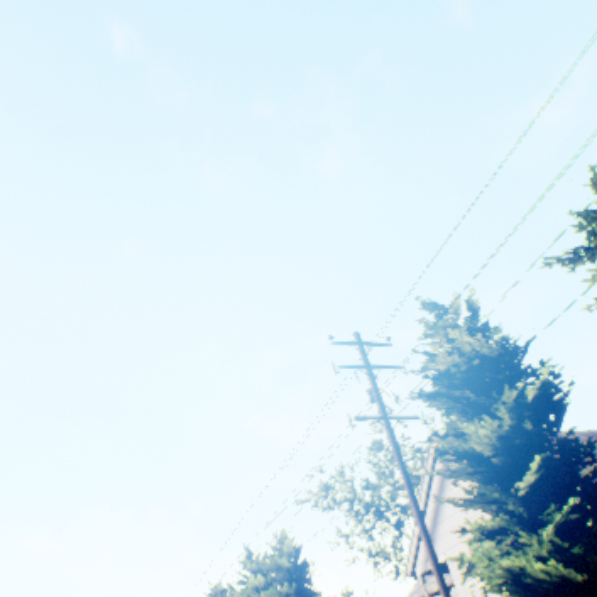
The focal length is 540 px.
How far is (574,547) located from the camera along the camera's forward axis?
11.8 m

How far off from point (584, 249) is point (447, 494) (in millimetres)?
14963

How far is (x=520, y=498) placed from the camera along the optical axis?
539 inches

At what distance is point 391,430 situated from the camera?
49.5 ft

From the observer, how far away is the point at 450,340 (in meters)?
16.7

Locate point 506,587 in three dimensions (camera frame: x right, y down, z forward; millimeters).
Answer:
(4649, 6653, 12499)

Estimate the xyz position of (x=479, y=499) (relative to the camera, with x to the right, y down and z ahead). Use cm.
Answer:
(439, 508, 1375)

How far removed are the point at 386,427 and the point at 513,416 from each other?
3.17m

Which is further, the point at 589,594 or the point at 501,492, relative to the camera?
the point at 501,492

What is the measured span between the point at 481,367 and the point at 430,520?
40.7 ft

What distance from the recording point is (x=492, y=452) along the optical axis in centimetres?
1349

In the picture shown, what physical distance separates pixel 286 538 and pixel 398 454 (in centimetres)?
1657

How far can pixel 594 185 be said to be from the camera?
12591 millimetres

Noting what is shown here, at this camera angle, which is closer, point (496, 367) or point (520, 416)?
point (520, 416)

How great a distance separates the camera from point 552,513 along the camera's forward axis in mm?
12209

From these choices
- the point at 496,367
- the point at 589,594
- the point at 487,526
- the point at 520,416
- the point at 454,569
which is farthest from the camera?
the point at 454,569

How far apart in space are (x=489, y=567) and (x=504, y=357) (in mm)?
5147

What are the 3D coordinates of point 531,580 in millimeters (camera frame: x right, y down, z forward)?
(4799, 5984, 11591)

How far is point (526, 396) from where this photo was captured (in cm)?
1436

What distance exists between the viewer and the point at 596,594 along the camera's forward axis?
11502 mm

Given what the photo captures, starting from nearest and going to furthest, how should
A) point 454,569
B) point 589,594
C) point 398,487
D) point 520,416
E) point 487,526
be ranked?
point 589,594, point 487,526, point 520,416, point 454,569, point 398,487

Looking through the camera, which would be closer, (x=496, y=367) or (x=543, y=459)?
(x=543, y=459)

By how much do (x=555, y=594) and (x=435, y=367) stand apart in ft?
19.5
